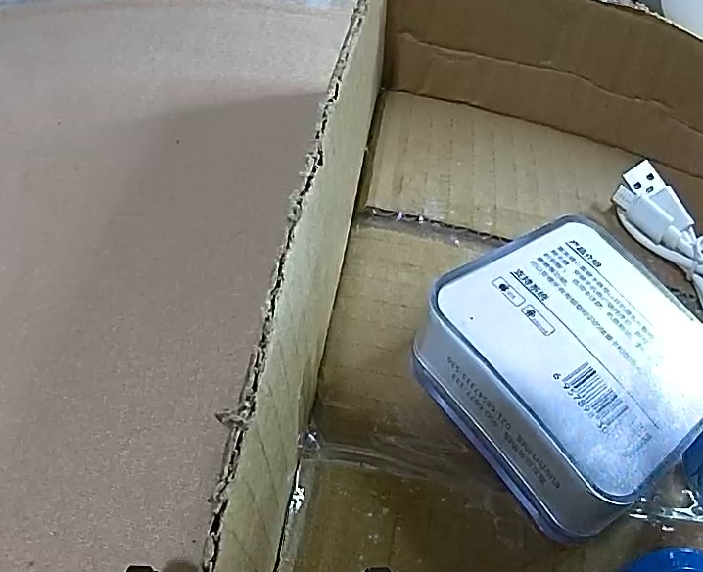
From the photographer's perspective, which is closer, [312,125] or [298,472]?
[298,472]

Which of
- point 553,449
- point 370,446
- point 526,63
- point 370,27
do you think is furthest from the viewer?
point 526,63

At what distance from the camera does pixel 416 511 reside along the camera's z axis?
0.133 m

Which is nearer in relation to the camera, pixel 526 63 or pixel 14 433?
pixel 14 433

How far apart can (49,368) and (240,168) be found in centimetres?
9.7

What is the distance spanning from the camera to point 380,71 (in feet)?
0.728

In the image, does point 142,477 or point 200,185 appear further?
point 200,185

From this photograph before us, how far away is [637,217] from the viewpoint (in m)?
0.195

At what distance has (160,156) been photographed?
0.211 m

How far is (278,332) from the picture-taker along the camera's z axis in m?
0.096

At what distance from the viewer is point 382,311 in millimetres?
171

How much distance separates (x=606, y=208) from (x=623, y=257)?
0.055 meters

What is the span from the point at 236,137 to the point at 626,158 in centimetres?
16.0

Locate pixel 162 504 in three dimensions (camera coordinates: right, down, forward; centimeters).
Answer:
(-4.5, 5.2, 13.2)

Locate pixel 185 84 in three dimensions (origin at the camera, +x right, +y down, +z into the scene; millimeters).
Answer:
(-67, -89, 243)

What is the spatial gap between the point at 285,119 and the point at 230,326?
0.332 feet

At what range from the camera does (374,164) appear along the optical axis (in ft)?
0.678

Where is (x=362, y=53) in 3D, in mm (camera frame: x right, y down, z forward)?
(5, -69, 170)

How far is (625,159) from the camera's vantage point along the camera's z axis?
0.778 feet

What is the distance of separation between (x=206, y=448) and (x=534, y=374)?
0.081 m

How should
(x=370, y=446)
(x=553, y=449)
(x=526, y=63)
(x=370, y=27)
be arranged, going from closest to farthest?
(x=553, y=449), (x=370, y=446), (x=370, y=27), (x=526, y=63)

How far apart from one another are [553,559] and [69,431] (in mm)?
127

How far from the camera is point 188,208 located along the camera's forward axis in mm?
195
